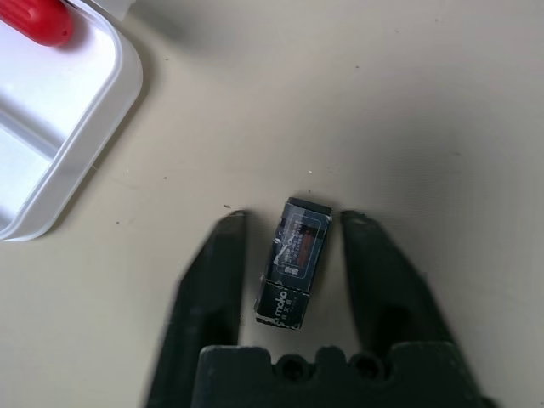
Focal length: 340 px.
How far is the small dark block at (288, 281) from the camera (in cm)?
11.2
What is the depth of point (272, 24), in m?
0.121
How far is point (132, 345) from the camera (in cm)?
11.9
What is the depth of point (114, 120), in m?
0.119
